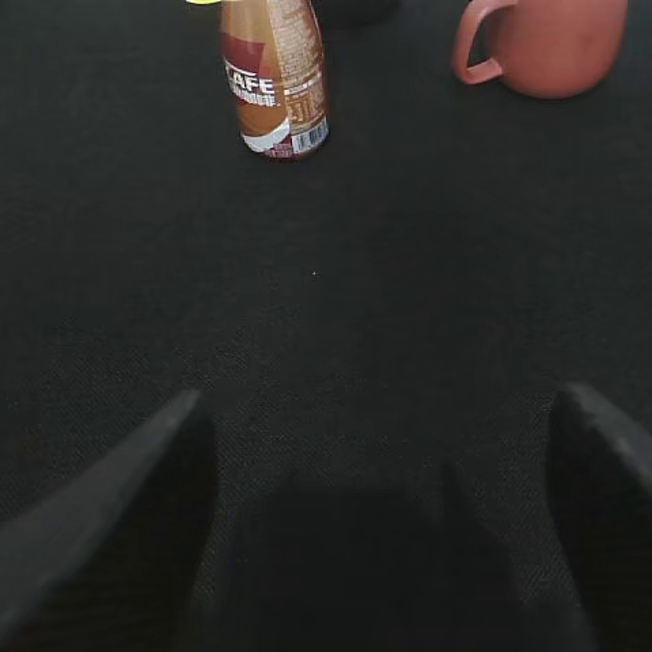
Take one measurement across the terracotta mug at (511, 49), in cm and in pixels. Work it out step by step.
Real size ≈ 9.8 cm
Opposite edges: (454, 49), (618, 49)
Size in the image = 618 − 454 = 164 px
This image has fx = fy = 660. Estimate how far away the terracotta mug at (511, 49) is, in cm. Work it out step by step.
Distance from the camera = focal length × real size ÷ size in the image = 660 × 9.8 ÷ 164 = 39.4 cm
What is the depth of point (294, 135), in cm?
38.4
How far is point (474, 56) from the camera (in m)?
0.453
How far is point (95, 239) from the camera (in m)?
0.352
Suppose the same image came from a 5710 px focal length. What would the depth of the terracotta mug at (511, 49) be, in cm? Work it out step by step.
Distance from the camera = focal length × real size ÷ size in the image = 5710 × 9.8 ÷ 164 = 341.2 cm
